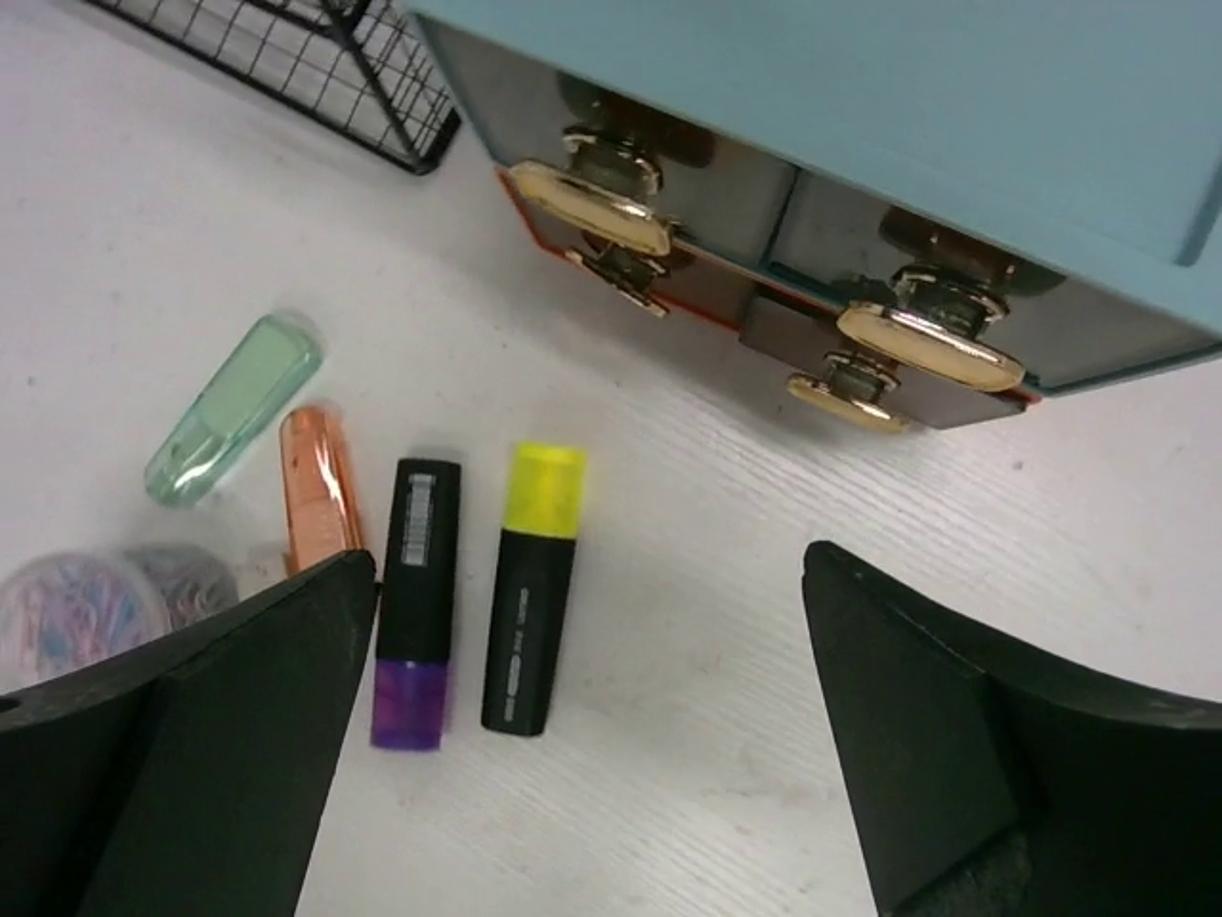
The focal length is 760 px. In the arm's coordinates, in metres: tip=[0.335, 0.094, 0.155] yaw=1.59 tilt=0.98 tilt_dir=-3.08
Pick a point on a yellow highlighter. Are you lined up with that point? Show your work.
Yellow highlighter: pixel (541, 526)
Where the gripper would land if lowered straight down: (627, 553)
Offset right in the image ≈ -0.029 m
Offset up in the image ≈ 0.011 m
Image right, in the arm's axes = (cos(yaw), sin(yaw)) = (cos(1.59), sin(1.59)) = (-0.019, 1.000)
Image up, in the arm's axes = (-sin(yaw), cos(yaw)) = (-1.000, -0.019)
Move = offset right · image right + offset up · image up = -0.029 · (-0.019, 1.000) + 0.011 · (-1.000, -0.019) = (-0.010, -0.029) m
Target = tip + move = (0.335, 0.094) + (-0.010, -0.029) = (0.325, 0.065) m
Length of the move = √((-0.010)² + (-0.029)²) = 0.031 m
Lined up (within 0.02 m)? 0.031 ≥ 0.02, so no
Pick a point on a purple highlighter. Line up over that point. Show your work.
Purple highlighter: pixel (422, 543)
Where the gripper would land if lowered straight down: (627, 553)
Offset right in the image ≈ -0.072 m
Offset up in the image ≈ 0.005 m
Image right, in the arm's axes = (cos(yaw), sin(yaw)) = (cos(1.59), sin(1.59)) = (-0.019, 1.000)
Image up, in the arm's axes = (-sin(yaw), cos(yaw)) = (-1.000, -0.019)
Move = offset right · image right + offset up · image up = -0.072 · (-0.019, 1.000) + 0.005 · (-1.000, -0.019) = (-0.004, -0.072) m
Target = tip + move = (0.335, 0.094) + (-0.004, -0.072) = (0.331, 0.022) m
Length of the move = √((-0.004)² + (-0.072)²) = 0.072 m
Lined up before moving (within 0.02 m)? 0.072 ≥ 0.02, so no
